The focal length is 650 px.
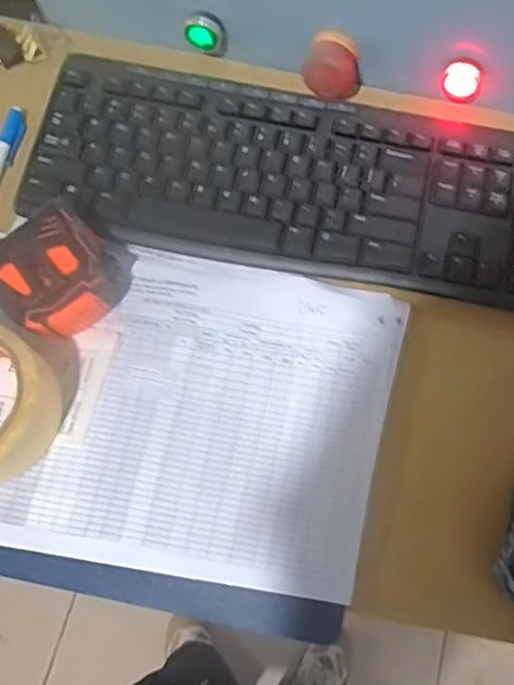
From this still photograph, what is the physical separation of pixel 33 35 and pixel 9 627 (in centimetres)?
134.6

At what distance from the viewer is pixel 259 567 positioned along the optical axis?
40.5cm

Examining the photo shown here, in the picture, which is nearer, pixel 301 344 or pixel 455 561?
pixel 455 561

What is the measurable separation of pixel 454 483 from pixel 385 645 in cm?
119.1

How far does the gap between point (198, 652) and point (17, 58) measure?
33.06 inches

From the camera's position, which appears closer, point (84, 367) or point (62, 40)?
point (84, 367)

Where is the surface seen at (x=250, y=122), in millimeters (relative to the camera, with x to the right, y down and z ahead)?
(-2, -162, 504)

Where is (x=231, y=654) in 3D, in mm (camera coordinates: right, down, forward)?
(-53, 702, 1426)

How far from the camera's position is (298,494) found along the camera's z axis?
0.42 m

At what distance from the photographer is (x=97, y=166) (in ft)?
1.68

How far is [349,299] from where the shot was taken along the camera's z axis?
0.46m

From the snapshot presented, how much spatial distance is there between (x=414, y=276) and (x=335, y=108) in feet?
0.48

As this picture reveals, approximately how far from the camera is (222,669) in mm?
1021

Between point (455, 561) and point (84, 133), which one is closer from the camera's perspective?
point (455, 561)

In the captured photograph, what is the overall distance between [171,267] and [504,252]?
23.9 cm

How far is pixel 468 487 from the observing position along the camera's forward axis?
0.41 meters

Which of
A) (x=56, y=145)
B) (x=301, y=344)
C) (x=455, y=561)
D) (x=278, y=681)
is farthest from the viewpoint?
(x=278, y=681)

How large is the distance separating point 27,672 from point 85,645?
0.13 metres

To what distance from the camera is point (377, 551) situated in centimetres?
40.7

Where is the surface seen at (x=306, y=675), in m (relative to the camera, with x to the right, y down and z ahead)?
(0.105, 0.695, 1.298)

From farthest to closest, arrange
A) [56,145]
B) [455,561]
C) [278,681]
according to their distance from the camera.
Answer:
[278,681] > [56,145] > [455,561]

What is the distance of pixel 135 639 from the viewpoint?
4.726ft

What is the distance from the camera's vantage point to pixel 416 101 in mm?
509
